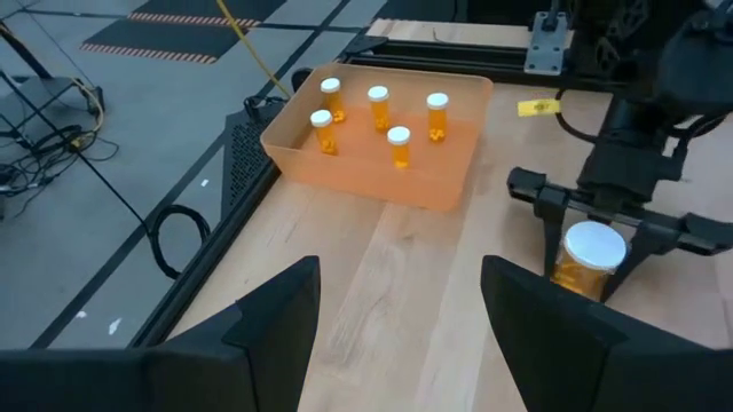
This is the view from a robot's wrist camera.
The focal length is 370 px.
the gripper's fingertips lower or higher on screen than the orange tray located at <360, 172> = lower
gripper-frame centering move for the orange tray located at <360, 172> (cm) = left by 2.2 and down by 4.9
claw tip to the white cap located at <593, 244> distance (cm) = 26.4
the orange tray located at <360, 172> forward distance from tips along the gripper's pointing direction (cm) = 31.5
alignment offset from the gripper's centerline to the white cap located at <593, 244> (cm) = right by 17.5 and down by 7.6
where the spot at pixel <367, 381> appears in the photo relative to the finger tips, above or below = below
